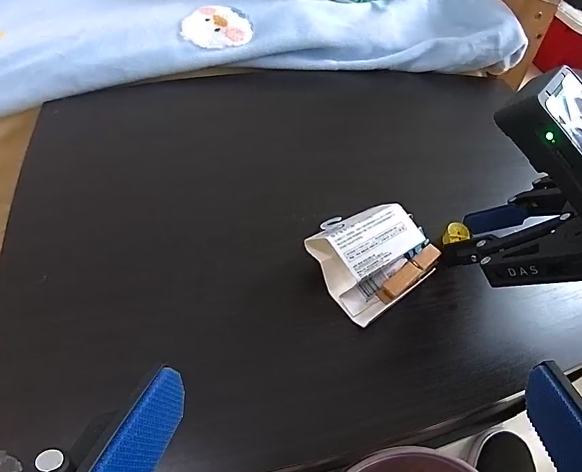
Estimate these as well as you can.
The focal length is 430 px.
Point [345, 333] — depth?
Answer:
Looks like 27.1cm.
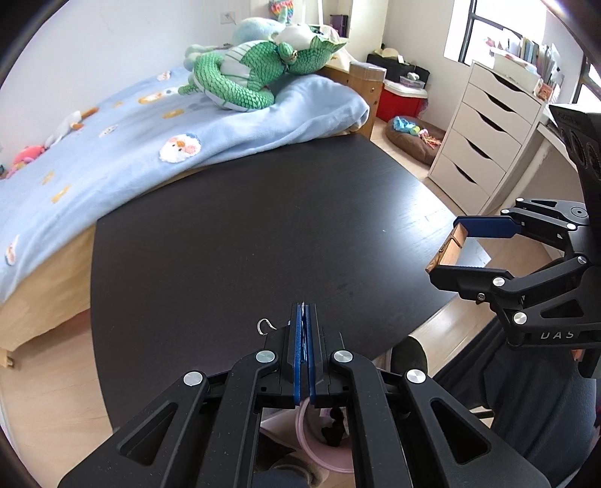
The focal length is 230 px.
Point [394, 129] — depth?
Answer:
Looks like 116.0cm.
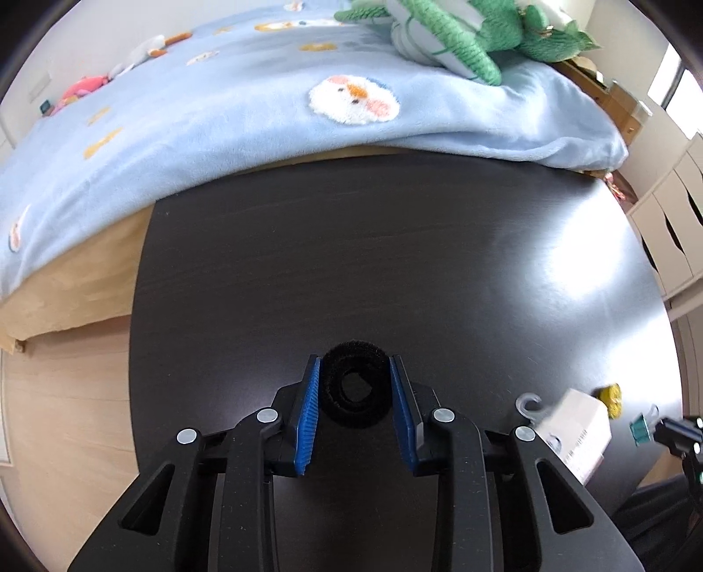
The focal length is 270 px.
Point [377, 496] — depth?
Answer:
Looks like 12.4cm.
